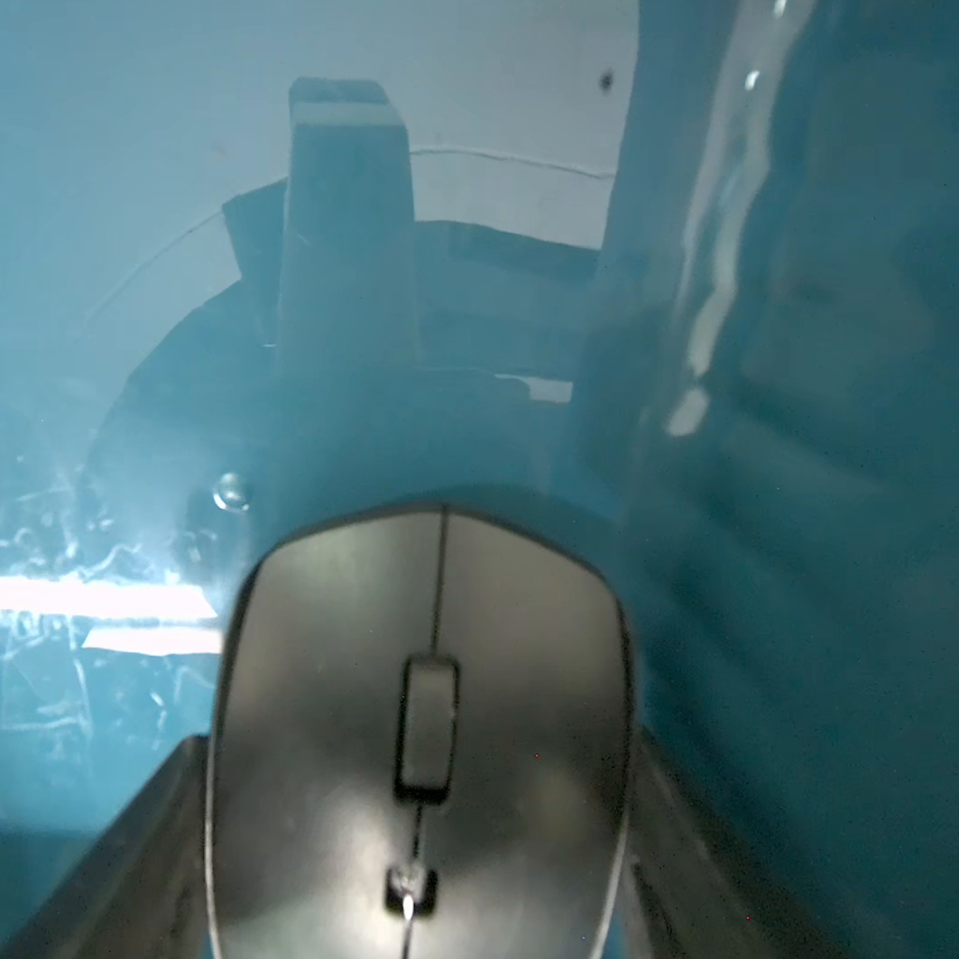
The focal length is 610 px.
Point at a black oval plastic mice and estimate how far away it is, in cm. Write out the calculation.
Position in the image: (422, 738)
Endpoints: (211, 738), (630, 738)
Apparent size = 630 − 211 = 419 px
True size ≈ 5.5 cm
Distance = focal length × true size ÷ apparent size = 610 × 5.5 ÷ 419 = 8.0 cm
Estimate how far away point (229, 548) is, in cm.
9.8
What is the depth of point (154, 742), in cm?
10.8
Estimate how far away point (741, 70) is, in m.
0.081
